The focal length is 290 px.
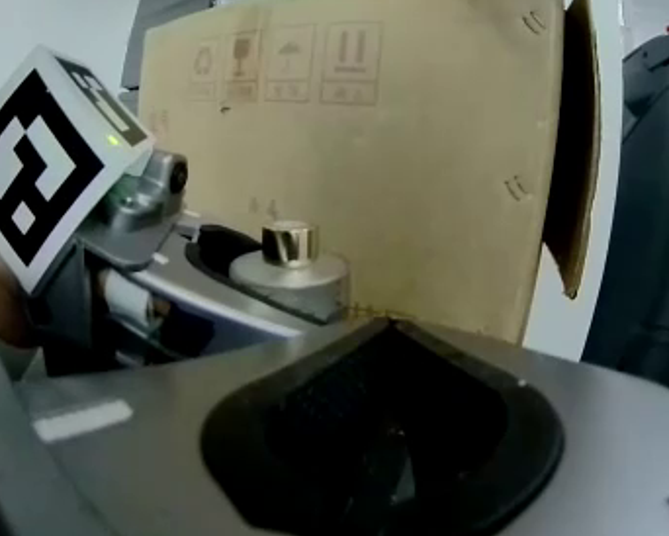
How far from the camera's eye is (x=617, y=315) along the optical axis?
1.459 ft

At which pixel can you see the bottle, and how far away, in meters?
(286, 267), 0.156 meters

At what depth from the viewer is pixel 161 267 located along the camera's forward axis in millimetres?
121

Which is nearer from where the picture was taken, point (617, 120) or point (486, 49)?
point (486, 49)

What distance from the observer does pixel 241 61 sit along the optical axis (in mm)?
236

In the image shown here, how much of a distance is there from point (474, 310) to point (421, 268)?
5.5cm

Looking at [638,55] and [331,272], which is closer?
[331,272]

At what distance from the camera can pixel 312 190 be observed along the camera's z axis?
0.25 metres

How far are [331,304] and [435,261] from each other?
0.359 feet

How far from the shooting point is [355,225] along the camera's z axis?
0.25 metres

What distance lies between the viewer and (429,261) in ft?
0.75

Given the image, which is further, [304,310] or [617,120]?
[617,120]

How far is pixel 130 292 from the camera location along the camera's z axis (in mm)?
117

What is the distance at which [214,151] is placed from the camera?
290 millimetres

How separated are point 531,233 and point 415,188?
0.10 metres

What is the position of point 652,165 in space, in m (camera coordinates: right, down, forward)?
(0.580, -0.146, 0.329)

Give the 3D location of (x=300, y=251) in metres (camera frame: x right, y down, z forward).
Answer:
(-0.018, -0.008, 0.155)

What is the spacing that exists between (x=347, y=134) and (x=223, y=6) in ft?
0.67
